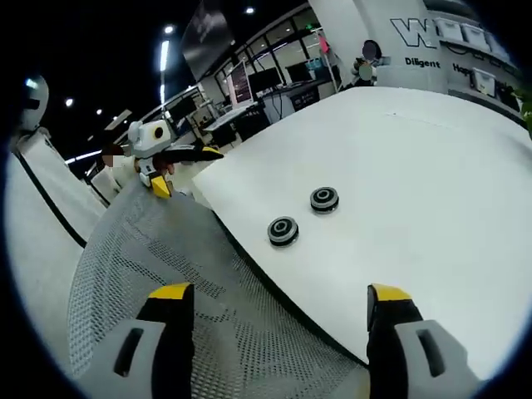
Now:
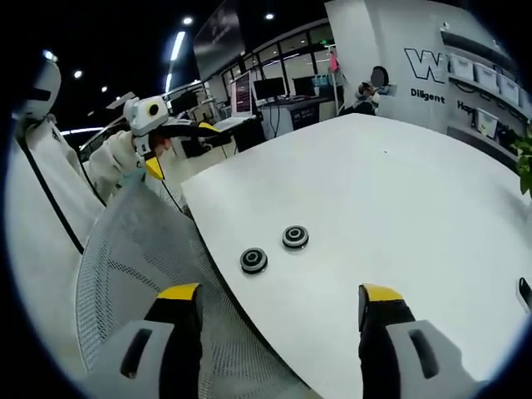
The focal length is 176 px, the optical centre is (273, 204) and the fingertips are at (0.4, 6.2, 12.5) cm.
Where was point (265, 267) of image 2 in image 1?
[296, 236]
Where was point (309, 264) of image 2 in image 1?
[344, 226]
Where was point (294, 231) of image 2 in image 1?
[322, 192]
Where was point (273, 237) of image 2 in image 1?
[301, 203]
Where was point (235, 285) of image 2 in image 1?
[264, 261]
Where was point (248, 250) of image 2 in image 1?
[275, 220]
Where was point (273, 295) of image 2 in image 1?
[309, 265]
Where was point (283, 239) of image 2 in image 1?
[311, 203]
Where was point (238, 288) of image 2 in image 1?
[267, 263]
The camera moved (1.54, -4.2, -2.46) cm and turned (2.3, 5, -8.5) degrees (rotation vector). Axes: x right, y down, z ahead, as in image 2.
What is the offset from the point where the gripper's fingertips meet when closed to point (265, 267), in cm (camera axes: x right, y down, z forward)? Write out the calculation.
Match in image 1: (296, 236)
Lens distortion: too large to triangulate
Depth by eye: about 26.5 cm
Right of the camera: about -1.3 cm
Down from the camera: about 10.0 cm
Offset = (right, down, depth) - fingertips = (-1.3, 10.0, 26.5) - (0.4, 6.2, 12.5) = (-1.7, 3.8, 14.0) cm
Between the fingers? no
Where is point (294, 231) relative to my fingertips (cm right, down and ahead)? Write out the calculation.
Match in image 1: (322, 192)
Lens distortion: small
Corrected for the turn = (322, 192) rotated by (-2.3, -5, 8.5) degrees = (306, 205)
Shift in y = 205 - 231 = -26 px
Pixels from centre = 205 - 204 = 1 px
Depth = (focal length * move down - pixels from centre * move ahead) / shift = (176 * (-4.2) - 1 * (-2.46)) / (-26) = (-739.2 - (-2.46)) / (-26) = -736.74 / (-26) = 28.3 cm
Right of the camera: about 3.4 cm
Down from the camera: about 4.5 cm
Offset = (right, down, depth) - fingertips = (3.4, 4.5, 28.3) - (0.4, 6.2, 12.5) = (3.0, -1.7, 15.8) cm
Between the fingers? no
